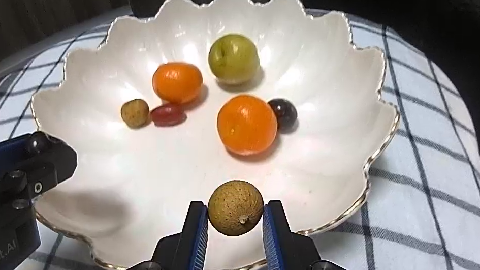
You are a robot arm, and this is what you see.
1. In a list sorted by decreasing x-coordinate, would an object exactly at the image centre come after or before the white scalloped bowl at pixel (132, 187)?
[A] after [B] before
[B] before
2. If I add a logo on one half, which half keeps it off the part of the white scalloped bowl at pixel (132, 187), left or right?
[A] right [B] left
[A] right
